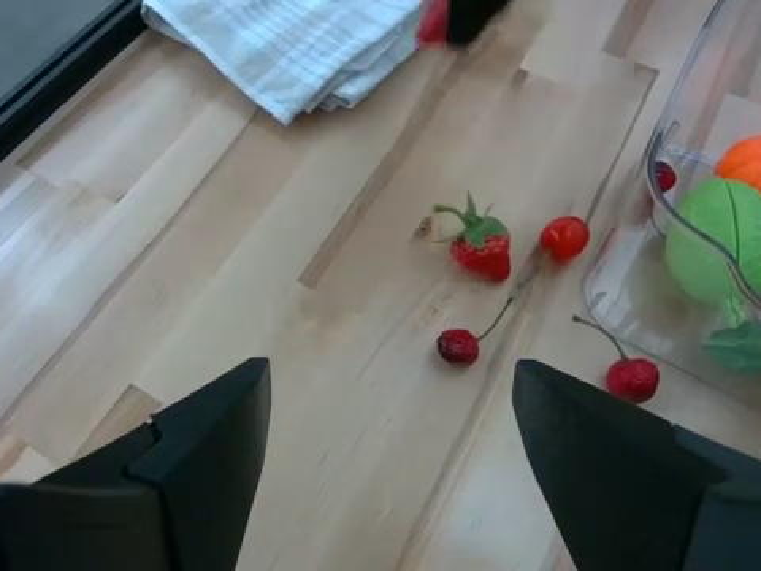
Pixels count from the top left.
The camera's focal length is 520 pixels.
Query: Loading items starting from the right side of the image, is the red round fruit at [566, 232] loaded before or after the green blob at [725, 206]?
Result: after
Query: In a left-to-right mirrored copy of this picture, which half holds the green blob: left or right?
Result: left
Query: To move the red round fruit at [566, 232] off the picture by the shortest route, should it be slid right or left?
Result: right
